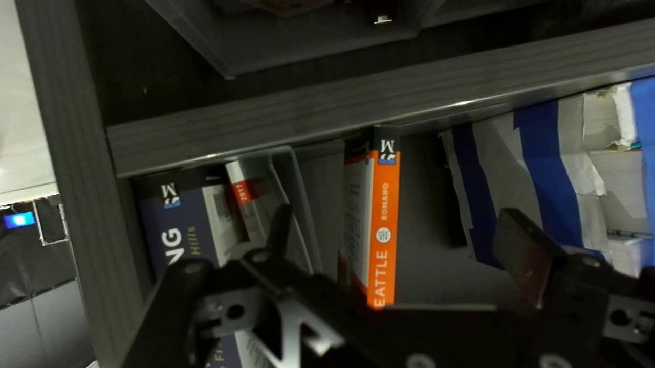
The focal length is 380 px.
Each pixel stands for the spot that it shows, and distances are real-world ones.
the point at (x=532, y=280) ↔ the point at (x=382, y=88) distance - 11.2 centimetres
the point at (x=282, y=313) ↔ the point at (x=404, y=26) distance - 55.5 centimetres
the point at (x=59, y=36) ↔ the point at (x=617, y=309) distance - 24.6 centimetres
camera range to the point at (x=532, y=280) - 13.4 centimetres
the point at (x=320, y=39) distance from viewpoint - 55.4 centimetres
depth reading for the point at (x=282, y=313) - 9.7 centimetres
